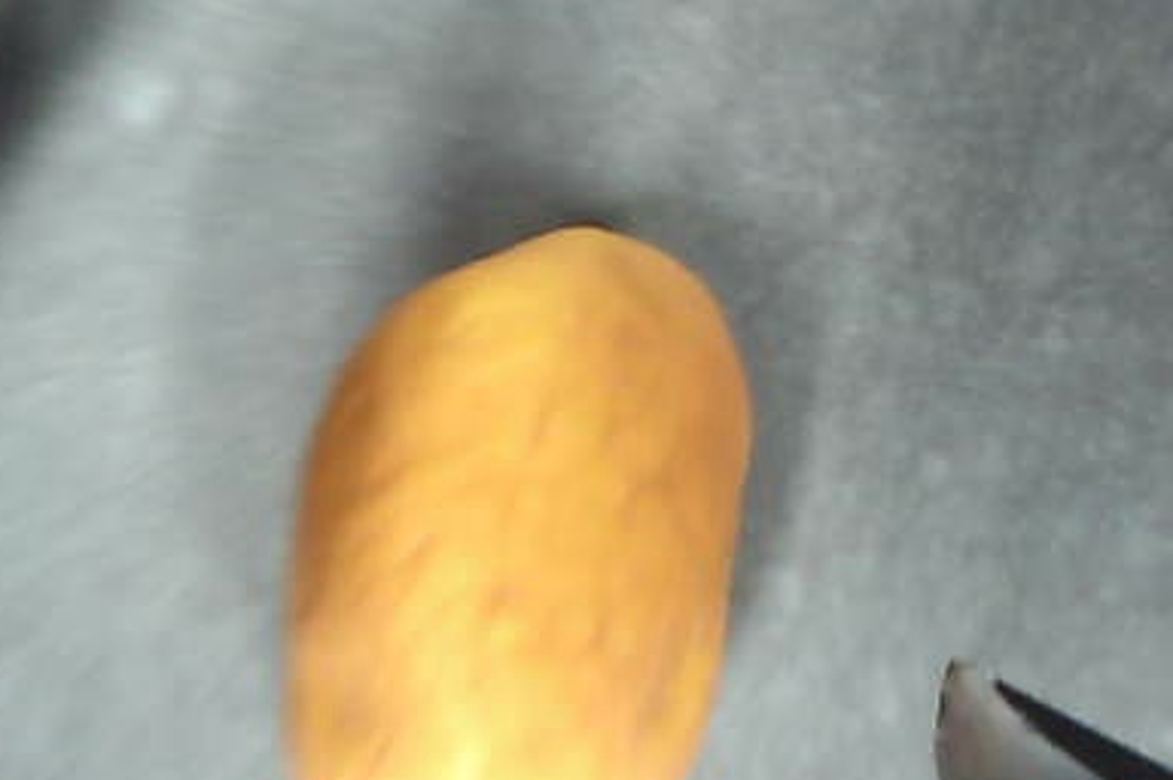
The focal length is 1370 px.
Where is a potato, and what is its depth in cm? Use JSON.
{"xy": [516, 574], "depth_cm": 15.6}
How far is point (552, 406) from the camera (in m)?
0.16
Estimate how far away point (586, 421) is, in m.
0.16
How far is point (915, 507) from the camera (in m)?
0.21
